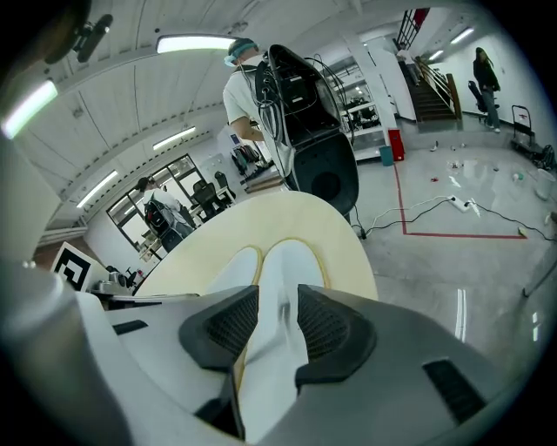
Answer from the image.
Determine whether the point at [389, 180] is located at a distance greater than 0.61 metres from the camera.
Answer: Yep.
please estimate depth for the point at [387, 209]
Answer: ~108.2 centimetres.
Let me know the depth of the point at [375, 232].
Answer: ~97.7 centimetres.
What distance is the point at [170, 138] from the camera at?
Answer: ~232.5 centimetres.
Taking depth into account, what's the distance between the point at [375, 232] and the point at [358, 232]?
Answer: ~15.3 centimetres.
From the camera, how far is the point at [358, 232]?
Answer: ~107.8 centimetres.
